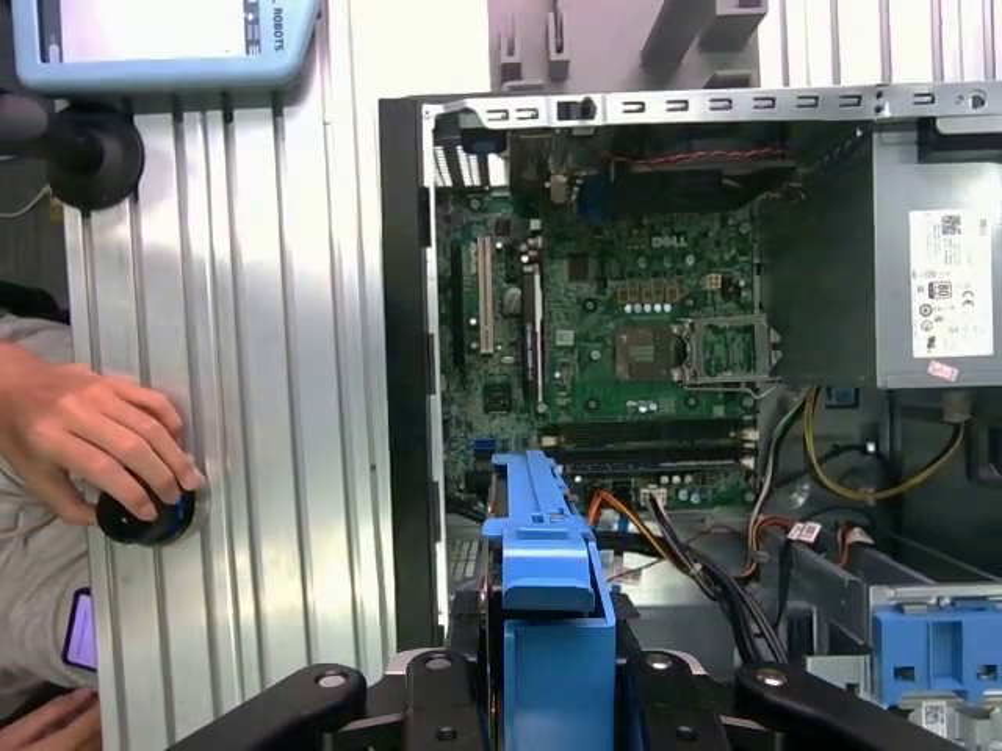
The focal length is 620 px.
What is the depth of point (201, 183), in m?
0.490
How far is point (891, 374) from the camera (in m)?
0.326
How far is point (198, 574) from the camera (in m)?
0.498
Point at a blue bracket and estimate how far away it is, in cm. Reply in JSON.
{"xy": [558, 632], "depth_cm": 12.0}
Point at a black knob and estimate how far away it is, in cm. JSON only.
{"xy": [122, 528], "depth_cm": 44.3}
